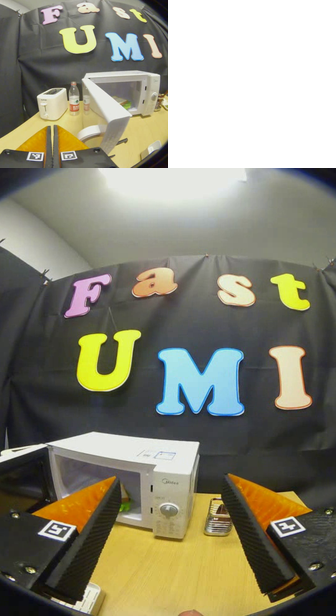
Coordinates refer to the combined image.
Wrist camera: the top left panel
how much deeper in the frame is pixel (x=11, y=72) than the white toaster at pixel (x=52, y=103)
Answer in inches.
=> Depth difference is 7.5 inches.
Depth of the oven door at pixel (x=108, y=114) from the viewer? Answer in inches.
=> Approximately 4.4 inches.
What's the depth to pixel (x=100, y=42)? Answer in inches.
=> It's roughly 30.7 inches from the lens.
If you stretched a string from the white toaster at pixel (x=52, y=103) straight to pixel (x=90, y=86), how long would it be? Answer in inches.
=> About 11.4 inches.
